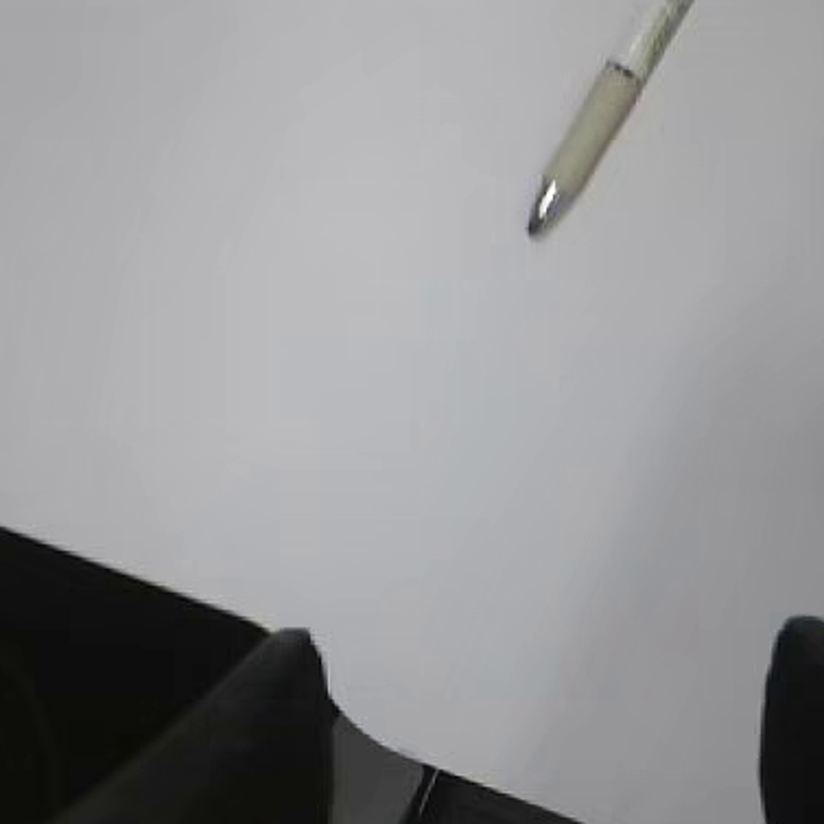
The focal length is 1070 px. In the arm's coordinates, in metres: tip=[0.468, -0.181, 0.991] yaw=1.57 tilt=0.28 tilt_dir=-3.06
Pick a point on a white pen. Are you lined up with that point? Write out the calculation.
White pen: at (615, 92)
Going straight down, the gripper lands at: (556, 464)
Gap right in the picture: about 0.016 m
Gap up in the picture: about 0.107 m
Picture right, in the arm's axes = (cos(yaw), sin(yaw)) = (cos(1.57), sin(1.57)) = (0.001, 1.000)
Picture up, in the arm's axes = (-sin(yaw), cos(yaw)) = (-1.000, 0.001)
Move = gap right * picture right + gap up * picture up = 0.016 * (0.001, 1.000) + 0.107 * (-1.000, 0.001) = (-0.107, 0.016) m
Target = tip + move = (0.468, -0.181) + (-0.107, 0.016) = (0.361, -0.165) m
Length of the move = sqrt((-0.107)^2 + 0.016^2) = 0.108 m
Lined up (within 0.02 m)? 0.108 >= 0.02, so no
